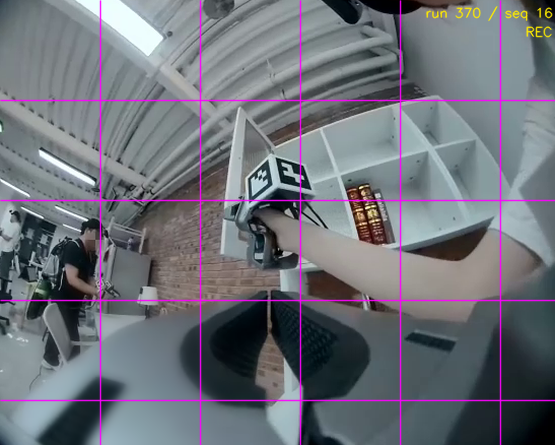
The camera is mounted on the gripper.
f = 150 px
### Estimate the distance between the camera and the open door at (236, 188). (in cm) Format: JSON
{"value_cm": 43}

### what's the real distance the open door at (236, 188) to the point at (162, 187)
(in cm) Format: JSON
{"value_cm": 231}

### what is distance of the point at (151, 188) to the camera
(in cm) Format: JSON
{"value_cm": 203}

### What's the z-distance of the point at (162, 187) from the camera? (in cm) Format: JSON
{"value_cm": 198}

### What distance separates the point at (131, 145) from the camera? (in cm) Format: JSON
{"value_cm": 159}

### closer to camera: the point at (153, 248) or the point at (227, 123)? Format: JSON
{"value": "point at (227, 123)"}

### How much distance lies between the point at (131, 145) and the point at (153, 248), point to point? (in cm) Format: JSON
{"value_cm": 164}

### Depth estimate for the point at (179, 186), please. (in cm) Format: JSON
{"value_cm": 209}

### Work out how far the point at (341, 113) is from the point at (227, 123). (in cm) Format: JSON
{"value_cm": 112}

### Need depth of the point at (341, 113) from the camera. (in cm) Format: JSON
{"value_cm": 106}

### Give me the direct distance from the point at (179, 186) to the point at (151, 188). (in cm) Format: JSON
{"value_cm": 57}

